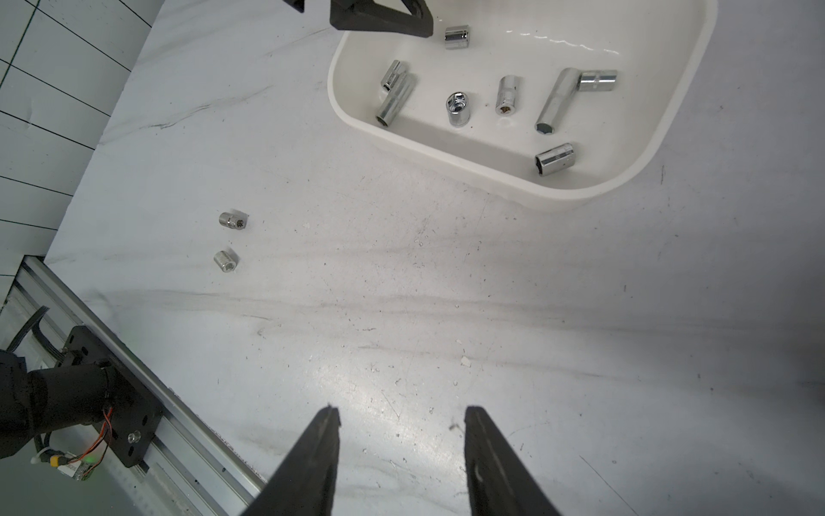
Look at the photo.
What's the left/right, up/down, in/out move that gets the jaws onto the storage box at (446, 156) in centimeters?
Answer: 3 centimetres to the right; 6 centimetres up; 15 centimetres forward
